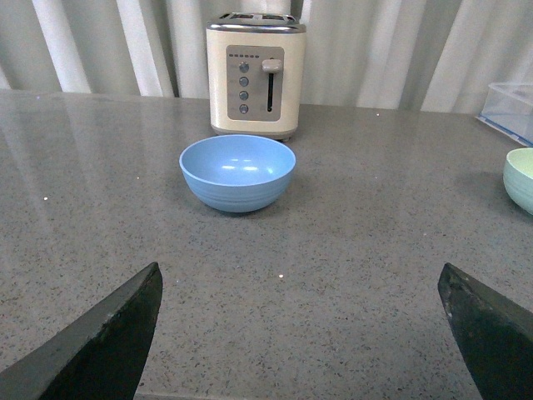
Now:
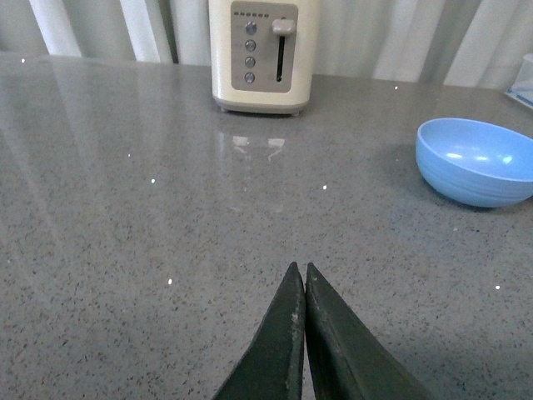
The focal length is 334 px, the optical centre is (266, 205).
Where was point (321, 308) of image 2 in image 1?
on the gripper
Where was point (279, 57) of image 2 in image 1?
[269, 91]
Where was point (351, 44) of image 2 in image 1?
[336, 77]
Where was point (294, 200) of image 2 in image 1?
[284, 213]
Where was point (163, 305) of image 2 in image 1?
[172, 299]
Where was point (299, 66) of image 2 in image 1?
[287, 98]
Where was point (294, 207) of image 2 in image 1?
[284, 219]
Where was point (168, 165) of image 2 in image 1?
[173, 186]
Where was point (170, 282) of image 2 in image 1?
[177, 281]
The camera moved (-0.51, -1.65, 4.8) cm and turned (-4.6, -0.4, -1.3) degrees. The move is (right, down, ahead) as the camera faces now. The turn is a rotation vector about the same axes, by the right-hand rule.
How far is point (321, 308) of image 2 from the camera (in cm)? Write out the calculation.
In image 1: it moves with the camera, so can't triangulate
Depth by eye ≈ 7.8 cm
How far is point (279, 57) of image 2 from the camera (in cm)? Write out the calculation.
In image 1: (269, 91)
Lens distortion: small
With the camera's turn undone = (269, 91) rotated by (4.6, 0.4, 1.3) degrees = (274, 60)
Parallax in x = 274 - 279 = -5 px, too small to triangulate
Depth by eye ≈ 44.7 cm
